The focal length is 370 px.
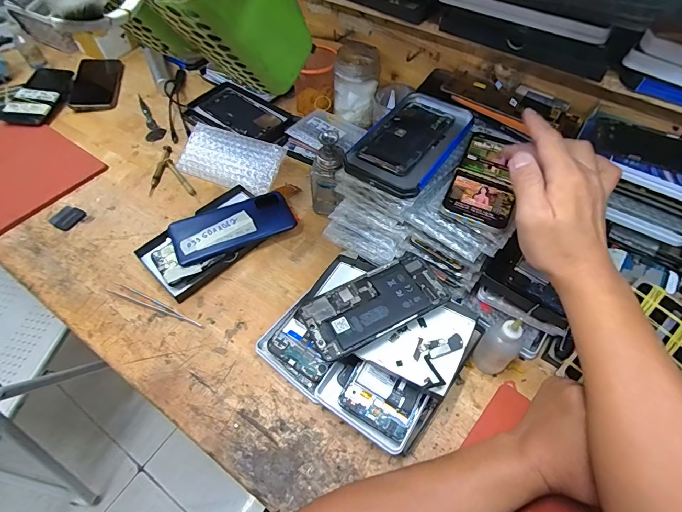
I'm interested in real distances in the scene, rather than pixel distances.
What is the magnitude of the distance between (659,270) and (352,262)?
1.184ft

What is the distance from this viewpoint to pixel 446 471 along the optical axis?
324mm

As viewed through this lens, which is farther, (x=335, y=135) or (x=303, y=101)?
(x=303, y=101)

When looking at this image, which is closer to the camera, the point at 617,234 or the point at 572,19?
the point at 572,19

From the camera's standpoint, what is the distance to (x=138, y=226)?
1.749ft

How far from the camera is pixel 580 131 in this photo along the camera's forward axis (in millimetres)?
450

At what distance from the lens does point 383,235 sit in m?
0.45

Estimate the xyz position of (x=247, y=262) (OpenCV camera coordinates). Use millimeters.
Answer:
(-128, 9, 506)

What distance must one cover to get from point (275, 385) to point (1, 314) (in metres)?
0.69

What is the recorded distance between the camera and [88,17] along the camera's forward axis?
15.9cm

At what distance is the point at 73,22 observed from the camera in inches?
6.06

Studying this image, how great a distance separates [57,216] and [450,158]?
55.1 centimetres

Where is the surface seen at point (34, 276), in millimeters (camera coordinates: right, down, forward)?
(-395, 27, 477)

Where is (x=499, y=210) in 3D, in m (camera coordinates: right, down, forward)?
(0.168, -0.048, 0.393)

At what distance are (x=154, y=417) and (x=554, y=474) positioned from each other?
3.267 feet

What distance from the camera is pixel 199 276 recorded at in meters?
0.48

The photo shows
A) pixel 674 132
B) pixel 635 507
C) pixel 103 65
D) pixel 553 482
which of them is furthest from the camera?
pixel 103 65

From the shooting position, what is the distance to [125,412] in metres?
1.00

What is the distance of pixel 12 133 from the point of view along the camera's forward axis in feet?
2.14

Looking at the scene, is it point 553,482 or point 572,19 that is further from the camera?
point 572,19

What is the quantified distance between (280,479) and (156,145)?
1.840ft

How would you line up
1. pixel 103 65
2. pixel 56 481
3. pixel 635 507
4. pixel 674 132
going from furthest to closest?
pixel 56 481 > pixel 103 65 > pixel 674 132 > pixel 635 507

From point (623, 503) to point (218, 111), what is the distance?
2.369 ft
